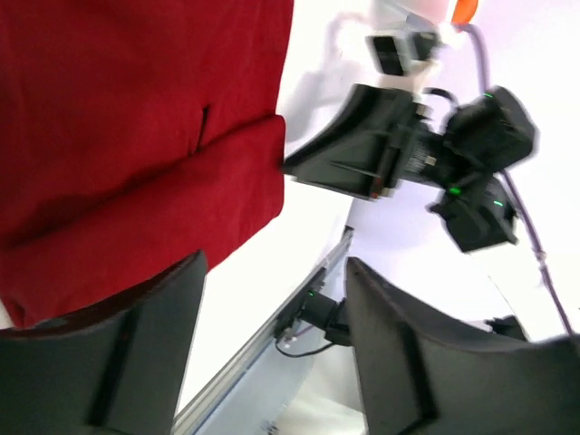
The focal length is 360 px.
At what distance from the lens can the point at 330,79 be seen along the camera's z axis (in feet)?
1.421

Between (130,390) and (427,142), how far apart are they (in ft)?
1.109

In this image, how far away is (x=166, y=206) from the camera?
0.732 feet

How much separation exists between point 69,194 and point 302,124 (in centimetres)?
28.5

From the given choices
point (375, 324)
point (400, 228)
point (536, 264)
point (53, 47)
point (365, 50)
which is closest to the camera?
point (375, 324)

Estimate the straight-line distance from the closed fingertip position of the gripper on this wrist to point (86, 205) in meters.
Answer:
0.111

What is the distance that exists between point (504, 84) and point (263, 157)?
23.83 inches

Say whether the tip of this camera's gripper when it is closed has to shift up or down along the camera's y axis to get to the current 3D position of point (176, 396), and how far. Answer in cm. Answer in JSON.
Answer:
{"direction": "down", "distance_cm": 4.0}

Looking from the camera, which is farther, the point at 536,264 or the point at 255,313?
the point at 255,313

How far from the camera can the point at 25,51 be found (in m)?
0.138

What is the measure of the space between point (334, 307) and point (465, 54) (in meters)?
0.556

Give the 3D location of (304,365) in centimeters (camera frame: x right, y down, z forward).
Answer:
(4.7, 44.8, 108.7)

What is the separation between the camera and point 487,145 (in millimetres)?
327

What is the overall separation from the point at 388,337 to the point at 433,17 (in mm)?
461

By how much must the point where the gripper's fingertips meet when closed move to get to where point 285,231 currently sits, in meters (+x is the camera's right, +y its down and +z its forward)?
(0.002, -0.001, 0.352)

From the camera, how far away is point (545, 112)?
0.659 m

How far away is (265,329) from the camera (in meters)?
0.591

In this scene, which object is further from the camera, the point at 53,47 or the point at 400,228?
the point at 400,228

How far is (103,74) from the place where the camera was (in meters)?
0.167

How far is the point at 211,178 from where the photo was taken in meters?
0.252

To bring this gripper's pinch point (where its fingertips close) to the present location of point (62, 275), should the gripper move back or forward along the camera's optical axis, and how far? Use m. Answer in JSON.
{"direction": "forward", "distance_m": 0.025}

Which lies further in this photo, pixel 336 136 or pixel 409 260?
pixel 409 260

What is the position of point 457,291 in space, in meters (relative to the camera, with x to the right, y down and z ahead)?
(0.410, 0.174, 0.857)

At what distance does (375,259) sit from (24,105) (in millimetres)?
877

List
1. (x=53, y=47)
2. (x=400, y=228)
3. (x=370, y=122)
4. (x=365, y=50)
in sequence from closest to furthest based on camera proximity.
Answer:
(x=53, y=47) → (x=370, y=122) → (x=365, y=50) → (x=400, y=228)

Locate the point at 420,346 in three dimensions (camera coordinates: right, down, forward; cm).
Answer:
(2.4, 2.3, 6.4)

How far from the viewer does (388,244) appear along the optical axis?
0.906m
